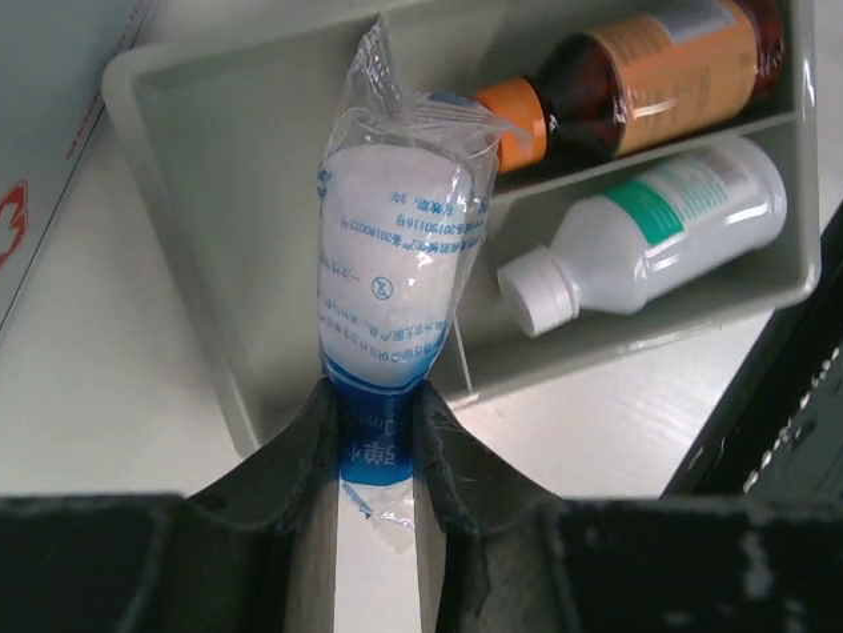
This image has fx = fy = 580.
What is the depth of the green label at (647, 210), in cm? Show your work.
Real size ≈ 2.7 cm
Edge pixels: (622, 184), (672, 236)
Size in the image = √((672 - 622)² + (236 - 184)²) = 72 px
Depth = focal length × real size / size in the image = 580 × 2.7 / 72 = 21.8 cm
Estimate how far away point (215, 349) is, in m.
0.197
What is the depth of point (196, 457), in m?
0.241
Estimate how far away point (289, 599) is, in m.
0.056
